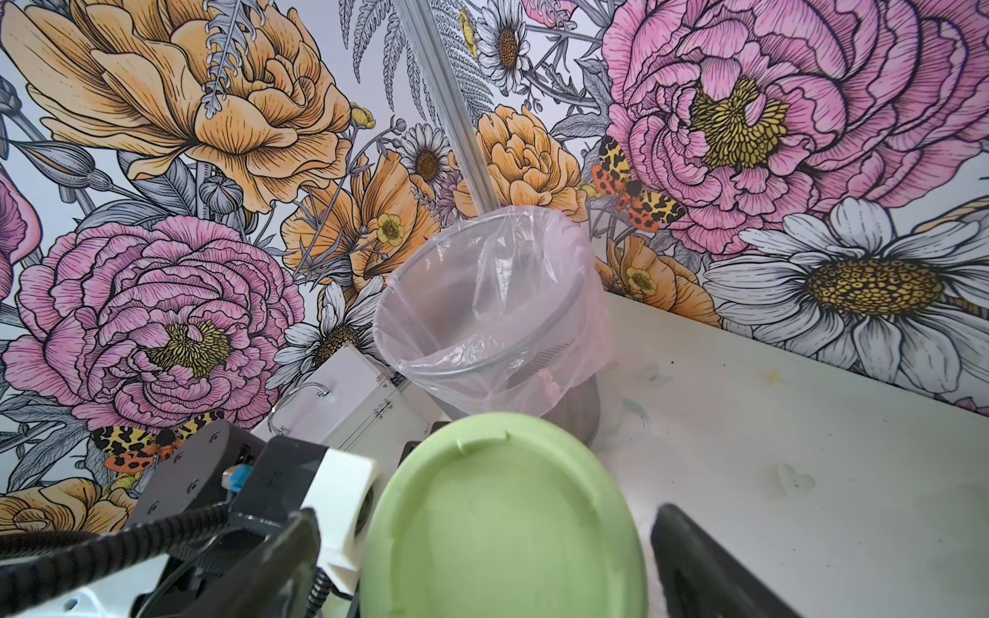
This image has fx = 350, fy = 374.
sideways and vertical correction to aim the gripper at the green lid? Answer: 0.2 inches to the right / 0.6 inches down
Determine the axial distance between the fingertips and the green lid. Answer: 0.3 inches
